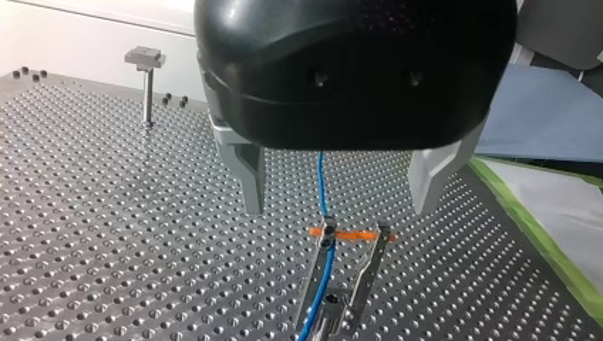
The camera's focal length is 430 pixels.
Euclidean distance the spot at (x=174, y=130) to the spot at (x=27, y=145) (centimeters) = 19.5
dist the spot at (x=332, y=189) to the spot at (x=309, y=284) (centimeters) = 39.7
lens-to-spot at (x=111, y=159) distance (centimeters) = 53.9
the spot at (x=393, y=212) distance from lens (centimeters) = 57.2
distance camera to the spot at (x=27, y=145) (centimeters) = 52.6
closer to viewer the spot at (x=309, y=284) vs the spot at (x=316, y=165) = spot at (x=309, y=284)
